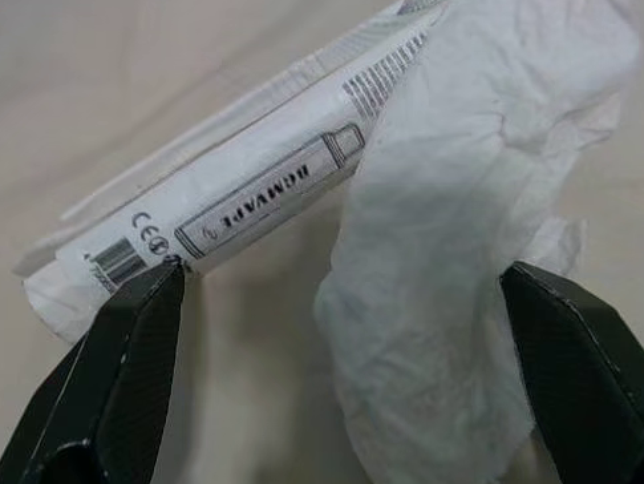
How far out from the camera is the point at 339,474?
0.104 meters

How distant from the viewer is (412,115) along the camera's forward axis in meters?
0.099

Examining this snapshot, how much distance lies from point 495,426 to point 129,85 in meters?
0.124

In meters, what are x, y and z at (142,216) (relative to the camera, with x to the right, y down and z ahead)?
(-0.038, -0.005, 0.111)

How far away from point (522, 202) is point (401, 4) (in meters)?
0.052

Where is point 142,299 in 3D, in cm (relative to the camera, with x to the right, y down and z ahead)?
(-3.1, 1.0, 9.1)

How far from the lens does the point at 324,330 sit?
3.85 inches

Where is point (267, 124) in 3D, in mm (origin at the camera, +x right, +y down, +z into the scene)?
(-12, -25, 112)

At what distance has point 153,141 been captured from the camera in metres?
0.140

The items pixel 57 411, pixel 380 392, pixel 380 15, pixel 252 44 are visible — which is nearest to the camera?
pixel 57 411

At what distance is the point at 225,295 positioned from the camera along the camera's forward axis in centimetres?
12.2

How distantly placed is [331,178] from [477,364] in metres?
0.047

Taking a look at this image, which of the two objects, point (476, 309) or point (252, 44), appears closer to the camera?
point (476, 309)

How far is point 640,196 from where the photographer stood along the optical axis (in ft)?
0.358

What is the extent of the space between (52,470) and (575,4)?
0.116 m

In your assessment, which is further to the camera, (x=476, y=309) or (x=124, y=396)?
(x=476, y=309)

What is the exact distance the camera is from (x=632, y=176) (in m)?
0.110

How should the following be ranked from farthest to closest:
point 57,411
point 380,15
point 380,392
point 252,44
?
point 252,44
point 380,15
point 380,392
point 57,411

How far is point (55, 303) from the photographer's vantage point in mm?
109

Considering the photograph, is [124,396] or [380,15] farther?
[380,15]

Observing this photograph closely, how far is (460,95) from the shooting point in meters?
0.099
